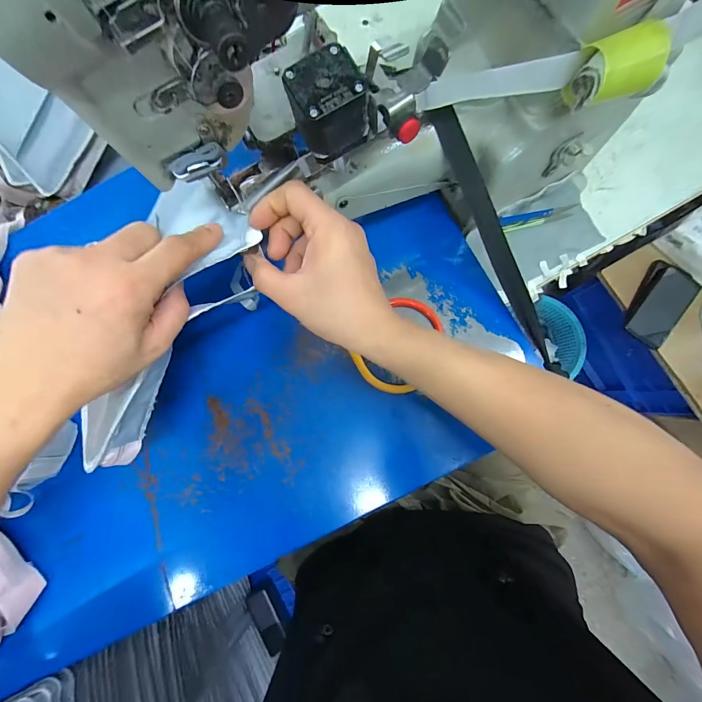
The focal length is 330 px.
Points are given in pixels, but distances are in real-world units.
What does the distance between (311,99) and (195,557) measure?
1.519 ft

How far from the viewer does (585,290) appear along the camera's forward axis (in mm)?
838

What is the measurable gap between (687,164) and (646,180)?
5.2 cm

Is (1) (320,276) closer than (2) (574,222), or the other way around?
(1) (320,276)

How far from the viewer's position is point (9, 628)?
1.234ft

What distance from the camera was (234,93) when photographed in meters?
0.154

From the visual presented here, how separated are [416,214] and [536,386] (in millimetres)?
324

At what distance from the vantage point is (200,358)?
1.308ft

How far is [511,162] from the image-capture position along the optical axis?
1.052 feet

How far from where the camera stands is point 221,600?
2.291 ft

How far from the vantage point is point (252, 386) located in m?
0.403

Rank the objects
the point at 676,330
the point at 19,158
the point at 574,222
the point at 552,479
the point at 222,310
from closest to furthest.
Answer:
the point at 552,479 < the point at 222,310 < the point at 574,222 < the point at 19,158 < the point at 676,330

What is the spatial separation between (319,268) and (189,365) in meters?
0.241

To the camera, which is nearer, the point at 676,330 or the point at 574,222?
the point at 574,222

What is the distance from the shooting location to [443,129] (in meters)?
0.310

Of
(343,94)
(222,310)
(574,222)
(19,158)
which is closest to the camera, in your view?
(343,94)

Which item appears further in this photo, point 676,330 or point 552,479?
point 676,330

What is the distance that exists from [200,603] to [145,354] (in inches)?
26.07

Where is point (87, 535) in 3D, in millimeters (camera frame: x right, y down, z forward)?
(-317, 222, 401)

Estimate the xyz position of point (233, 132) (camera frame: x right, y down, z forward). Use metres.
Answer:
(-0.074, -0.137, 0.209)

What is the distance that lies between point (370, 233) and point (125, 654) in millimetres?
685

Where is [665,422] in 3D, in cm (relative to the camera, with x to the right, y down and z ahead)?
(69.9, 16.0, 74.8)

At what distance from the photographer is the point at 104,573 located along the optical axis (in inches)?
15.77
